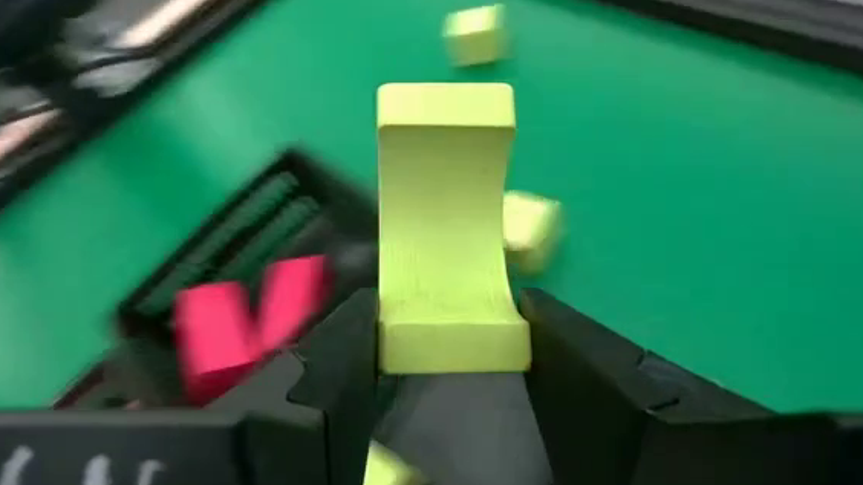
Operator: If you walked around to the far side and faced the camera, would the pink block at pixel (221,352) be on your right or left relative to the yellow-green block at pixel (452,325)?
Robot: right
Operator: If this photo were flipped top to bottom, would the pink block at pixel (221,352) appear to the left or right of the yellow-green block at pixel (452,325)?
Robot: left
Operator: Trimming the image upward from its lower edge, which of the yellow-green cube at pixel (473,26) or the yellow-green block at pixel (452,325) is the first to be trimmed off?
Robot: the yellow-green block
